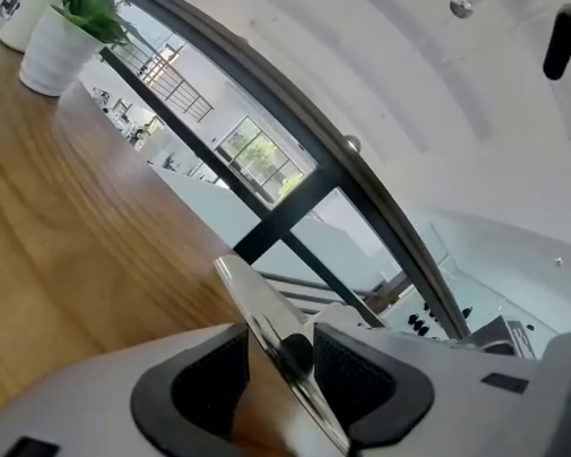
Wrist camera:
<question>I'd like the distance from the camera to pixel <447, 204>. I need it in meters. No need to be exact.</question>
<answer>2.29 m</answer>
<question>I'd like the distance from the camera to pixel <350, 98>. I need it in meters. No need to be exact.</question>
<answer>3.97 m</answer>
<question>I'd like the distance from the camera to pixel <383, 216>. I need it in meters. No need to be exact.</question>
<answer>0.43 m</answer>
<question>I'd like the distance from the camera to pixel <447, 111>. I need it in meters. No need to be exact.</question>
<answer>2.41 m</answer>
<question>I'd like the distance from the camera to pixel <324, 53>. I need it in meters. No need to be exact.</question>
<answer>3.36 m</answer>
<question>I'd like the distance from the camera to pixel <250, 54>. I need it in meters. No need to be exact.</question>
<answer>0.34 m</answer>
